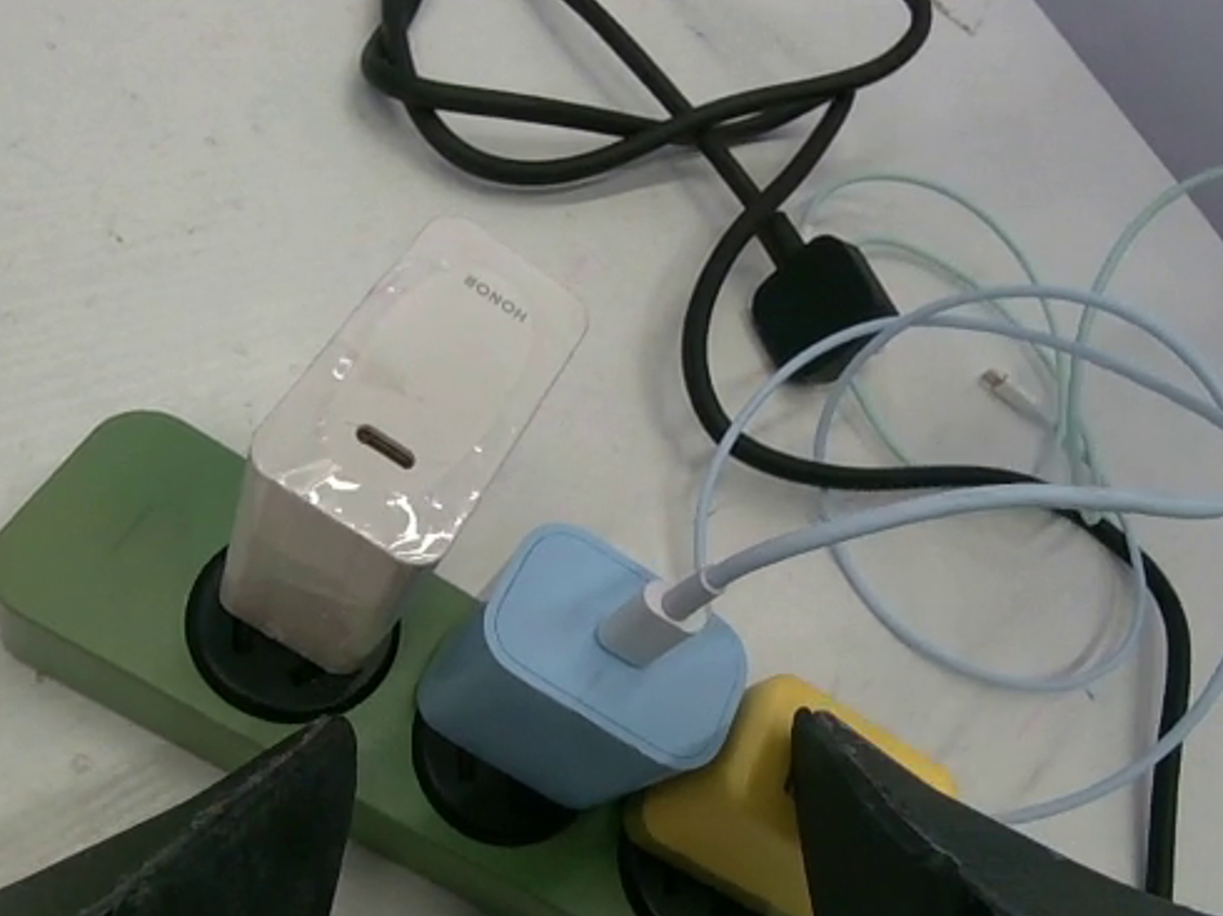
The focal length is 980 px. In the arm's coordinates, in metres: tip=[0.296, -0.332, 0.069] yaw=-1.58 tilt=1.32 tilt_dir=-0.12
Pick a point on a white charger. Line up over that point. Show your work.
White charger: pixel (375, 458)
Spot straight below the gripper: (573, 733)
Gap right in the picture: about -0.037 m
Gap up in the picture: about 0.027 m
Picture right, in the arm's axes = (cos(yaw), sin(yaw)) = (cos(-1.58), sin(-1.58)) = (-0.009, -1.000)
Picture up, in the arm's axes = (-sin(yaw), cos(yaw)) = (1.000, -0.009)
Move = gap right * picture right + gap up * picture up = -0.037 * (-0.009, -1.000) + 0.027 * (1.000, -0.009) = (0.027, 0.037) m
New position = tip + move = (0.296, -0.332) + (0.027, 0.037) = (0.323, -0.295) m
Length of the move = sqrt(0.027^2 + 0.037^2) = 0.046 m
Lined up before the move (within 0.02 m)? 0.046 >= 0.02, so no
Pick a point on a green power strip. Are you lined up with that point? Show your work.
Green power strip: pixel (93, 565)
Spot straight below the gripper: (573, 733)
Gap right in the picture: about -0.074 m
Gap up in the picture: about 0.029 m
Picture right, in the arm's axes = (cos(yaw), sin(yaw)) = (cos(-1.58), sin(-1.58)) = (-0.009, -1.000)
Picture up, in the arm's axes = (-sin(yaw), cos(yaw)) = (1.000, -0.009)
Move = gap right * picture right + gap up * picture up = -0.074 * (-0.009, -1.000) + 0.029 * (1.000, -0.009) = (0.030, 0.074) m
New position = tip + move = (0.296, -0.332) + (0.030, 0.074) = (0.326, -0.258) m
Length of the move = sqrt(0.030^2 + 0.074^2) = 0.080 m
Lined up (within 0.02 m)? 0.080 >= 0.02, so no
